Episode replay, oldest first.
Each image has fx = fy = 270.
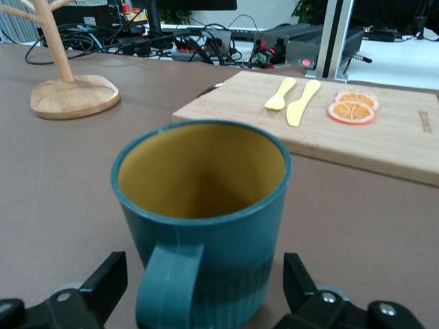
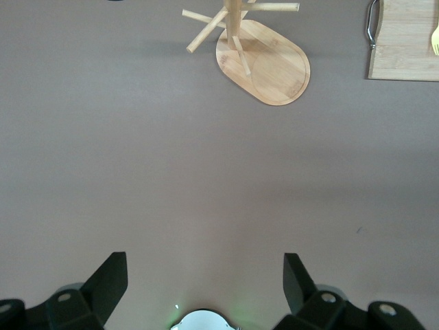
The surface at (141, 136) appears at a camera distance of 63.3 cm.
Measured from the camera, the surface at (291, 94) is 59.0 cm away.
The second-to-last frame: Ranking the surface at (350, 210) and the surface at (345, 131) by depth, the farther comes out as the surface at (345, 131).
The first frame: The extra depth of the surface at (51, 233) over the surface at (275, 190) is 10.9 cm.
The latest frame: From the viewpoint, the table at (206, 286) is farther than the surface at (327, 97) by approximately 11.1 cm.
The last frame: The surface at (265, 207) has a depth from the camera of 65.7 cm.
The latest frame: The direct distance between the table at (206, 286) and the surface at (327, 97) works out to 56.3 cm.
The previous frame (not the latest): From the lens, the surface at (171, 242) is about 9.5 cm away.
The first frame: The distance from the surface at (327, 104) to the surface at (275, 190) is 31.8 cm.
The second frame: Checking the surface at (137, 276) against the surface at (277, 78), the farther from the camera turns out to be the surface at (137, 276).
